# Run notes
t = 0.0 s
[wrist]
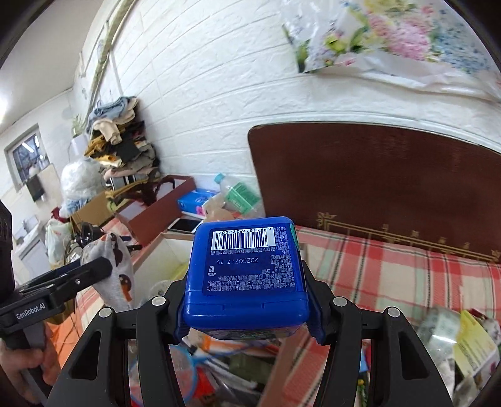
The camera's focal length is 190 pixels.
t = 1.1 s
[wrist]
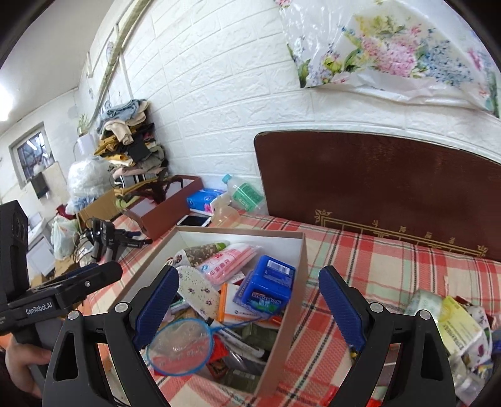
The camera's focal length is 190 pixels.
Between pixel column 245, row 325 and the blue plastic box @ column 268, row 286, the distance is 7.9 centimetres.
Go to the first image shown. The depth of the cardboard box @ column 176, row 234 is 36.5 centimetres.
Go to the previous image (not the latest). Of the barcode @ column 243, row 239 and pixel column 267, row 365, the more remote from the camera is pixel column 267, row 365.
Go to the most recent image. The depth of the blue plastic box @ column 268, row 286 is 21.5 centimetres.
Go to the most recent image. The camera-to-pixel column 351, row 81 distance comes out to 24.9 centimetres.
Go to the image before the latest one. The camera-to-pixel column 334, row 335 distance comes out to 6.0 centimetres.
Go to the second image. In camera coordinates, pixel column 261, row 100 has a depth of 41.0 centimetres.
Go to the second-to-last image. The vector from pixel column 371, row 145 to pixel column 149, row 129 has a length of 76.7 centimetres.
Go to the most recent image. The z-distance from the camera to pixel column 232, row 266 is 31.5 centimetres.
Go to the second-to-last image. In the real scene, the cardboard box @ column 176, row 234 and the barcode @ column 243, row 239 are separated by 30.7 centimetres, point to point.
